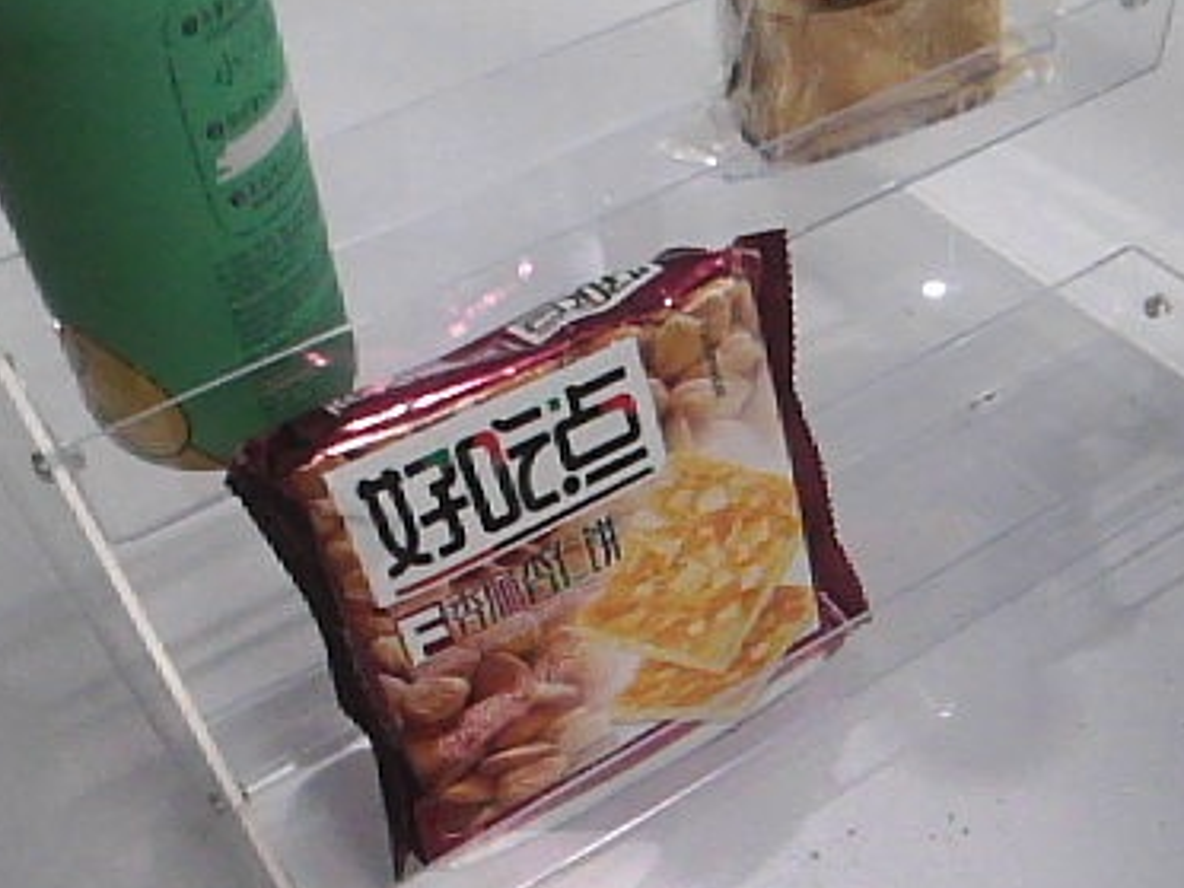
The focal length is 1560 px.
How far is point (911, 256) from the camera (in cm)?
58.4
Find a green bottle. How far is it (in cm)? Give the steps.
Position in the image: (128, 106)
Edge pixels: (21, 241), (300, 132)
Apparent size = sqrt((300 - 21)**2 + (241 - 132)**2) = 300 px
True size ~ 6.2 cm
Depth = focal length * true size / apparent size = 1560 * 6.2 / 300 = 32.2 cm
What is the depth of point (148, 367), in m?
0.35
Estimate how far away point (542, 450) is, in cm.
35.8
